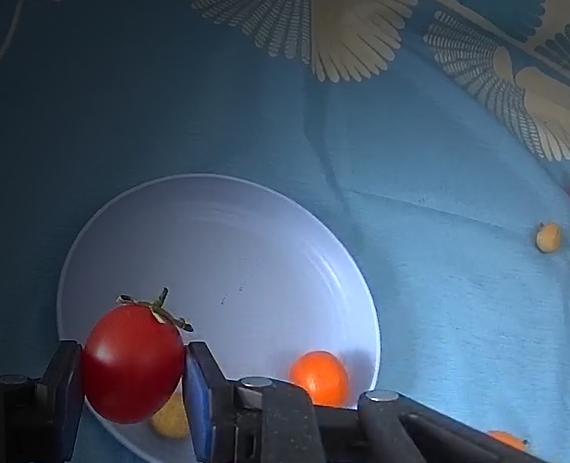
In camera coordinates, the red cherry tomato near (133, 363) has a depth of 0.131 m.
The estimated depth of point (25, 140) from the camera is 0.353 m.
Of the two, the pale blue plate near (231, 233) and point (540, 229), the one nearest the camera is the pale blue plate near (231, 233).
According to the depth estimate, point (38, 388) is 0.103 m from the camera.
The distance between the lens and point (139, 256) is 0.334 m.
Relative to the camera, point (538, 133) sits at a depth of 0.588 m.
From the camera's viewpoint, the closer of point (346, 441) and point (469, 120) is point (346, 441).
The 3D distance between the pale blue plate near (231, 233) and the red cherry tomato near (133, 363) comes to 0.241 m.
